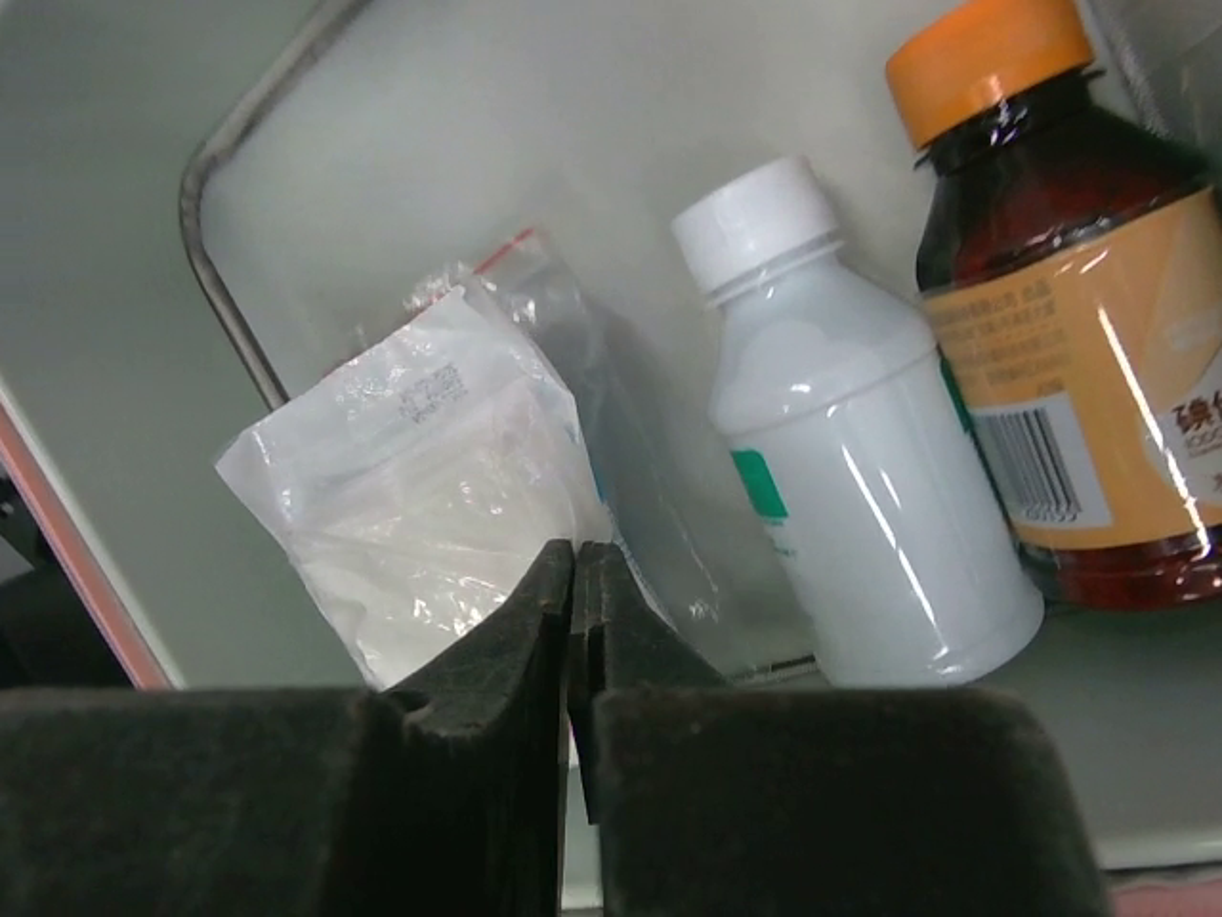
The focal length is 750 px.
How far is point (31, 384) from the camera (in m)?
0.189
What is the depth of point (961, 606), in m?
0.133
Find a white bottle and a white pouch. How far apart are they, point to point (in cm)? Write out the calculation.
White bottle: pixel (833, 409), depth ≈ 13.0 cm
White pouch: pixel (413, 482), depth ≈ 16.3 cm
Offset in the image plane ≈ 8.3 cm
Depth offset = 16.3 - 13.0 = 3.3 cm
Distance = √(offset in the image plane² + depth offset²) = √(8.3² + 3.3²) = 8.9 cm
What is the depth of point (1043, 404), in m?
0.117
